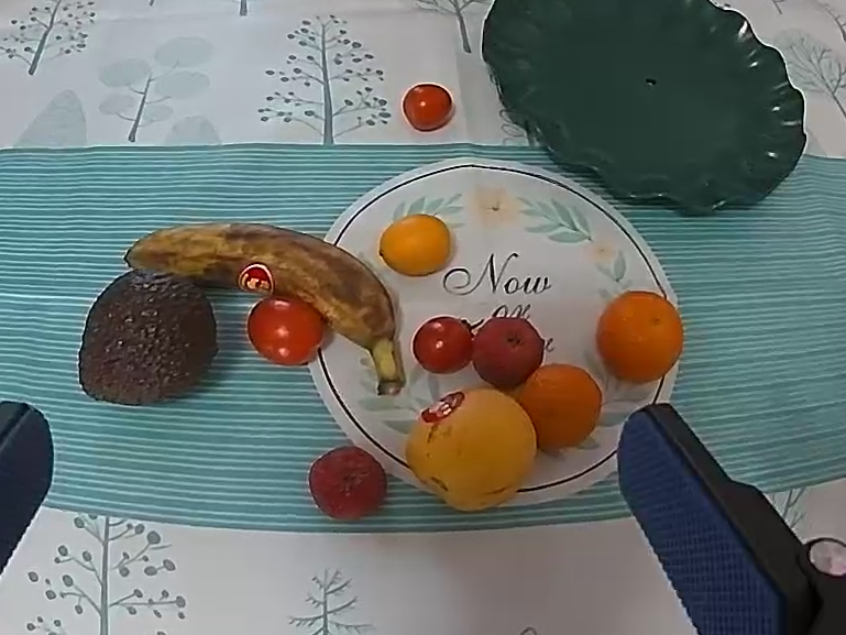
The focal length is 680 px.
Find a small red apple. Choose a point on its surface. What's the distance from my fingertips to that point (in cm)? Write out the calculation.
Where the fingertips would meet: at (326, 394), depth ≈ 13.1 cm
Small red apple: at (505, 353), depth ≈ 30.3 cm
Forward = object depth − fingertip depth = 30.3 − 13.1 = 17.2 cm
Right of the fingertips ≈ 8.3 cm
Down from the fingertips ≈ 2.8 cm
Straight-line distance = √(forward² + right² + down²) = √(17.2² + 8.3² + 2.8²) = 19.3 cm
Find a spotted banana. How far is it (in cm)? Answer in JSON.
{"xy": [272, 267], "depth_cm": 33.0}
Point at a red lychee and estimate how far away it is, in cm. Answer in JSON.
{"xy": [349, 482], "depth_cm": 27.1}
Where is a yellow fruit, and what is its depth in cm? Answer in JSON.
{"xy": [470, 449], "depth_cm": 25.8}
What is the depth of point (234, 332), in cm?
34.3
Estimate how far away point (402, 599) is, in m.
0.262
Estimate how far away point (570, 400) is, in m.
0.280
